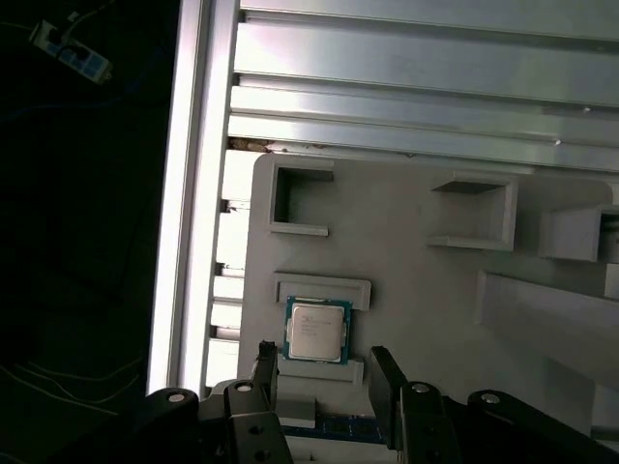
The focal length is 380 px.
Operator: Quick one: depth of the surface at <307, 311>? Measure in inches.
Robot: Close to 8.7 inches.
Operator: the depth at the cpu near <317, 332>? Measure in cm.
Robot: Somewhere near 22.1 centimeters.
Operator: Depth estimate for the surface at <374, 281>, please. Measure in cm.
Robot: Roughly 23.2 centimeters.
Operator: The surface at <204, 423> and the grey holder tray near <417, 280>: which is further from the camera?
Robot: The farther one is the grey holder tray near <417, 280>.
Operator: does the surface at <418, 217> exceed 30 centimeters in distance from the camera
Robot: No.
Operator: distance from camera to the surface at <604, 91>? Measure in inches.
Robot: Looks like 9.1 inches.
